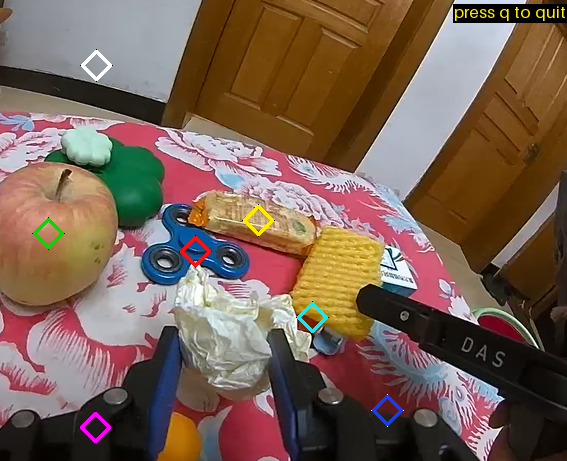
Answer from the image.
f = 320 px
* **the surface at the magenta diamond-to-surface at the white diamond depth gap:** 115.0 centimetres
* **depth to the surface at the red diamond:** 19.6 centimetres
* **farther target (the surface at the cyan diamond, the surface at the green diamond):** the surface at the cyan diamond
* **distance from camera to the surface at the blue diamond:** 18.3 centimetres
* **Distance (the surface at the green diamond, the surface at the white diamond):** 158.3 centimetres
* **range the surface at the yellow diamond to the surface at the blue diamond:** 16.2 centimetres
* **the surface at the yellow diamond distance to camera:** 22.9 centimetres
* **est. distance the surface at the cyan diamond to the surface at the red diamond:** 8.4 centimetres
